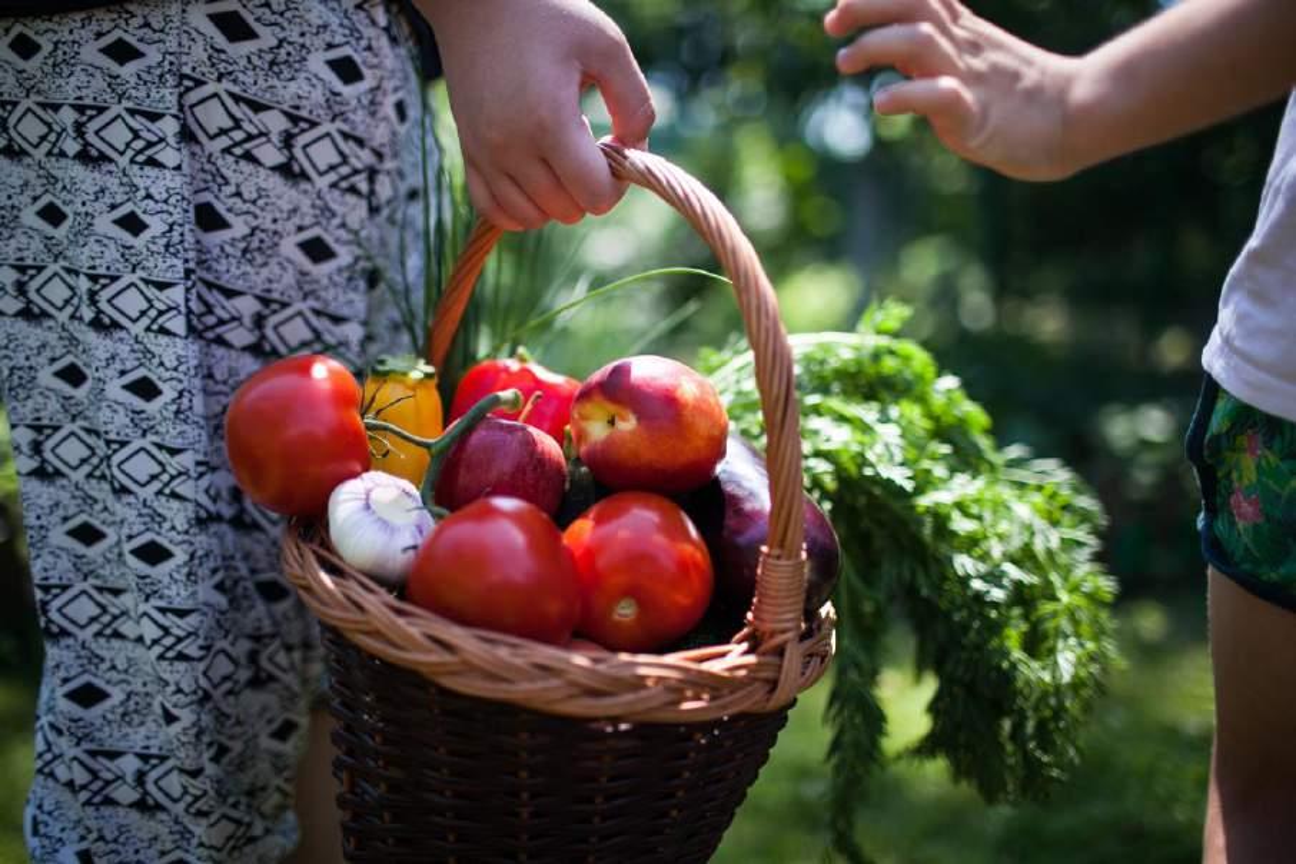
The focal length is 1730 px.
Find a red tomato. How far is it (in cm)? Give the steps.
Pixel: (498, 571)
Endpoints: (421, 545), (580, 598)
Size in pixels = √((580 - 421)² + (598 - 545)²) = 168 px
Actual size ≈ 7.1 cm
Depth = focal length · actual size / size in pixels = 1730 · 7.1 / 168 = 73.1 cm
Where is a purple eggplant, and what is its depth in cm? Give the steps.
Pixel: (750, 529)
Endpoints: (713, 479), (820, 605)
Size in pixels = √((820 - 713)² + (605 - 479)²) = 165 px
Actual size ≈ 7.8 cm
Depth = focal length · actual size / size in pixels = 1730 · 7.8 / 165 = 81.8 cm
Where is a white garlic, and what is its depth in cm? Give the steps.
Pixel: (378, 525)
Endpoints: (361, 475), (398, 585)
Size in pixels = √((398 - 361)² + (585 - 475)²) = 116 px
Actual size ≈ 5.2 cm
Depth = focal length · actual size / size in pixels = 1730 · 5.2 / 116 = 77.6 cm
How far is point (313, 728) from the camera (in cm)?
93.6
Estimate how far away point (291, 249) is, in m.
0.88
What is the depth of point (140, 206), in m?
0.82
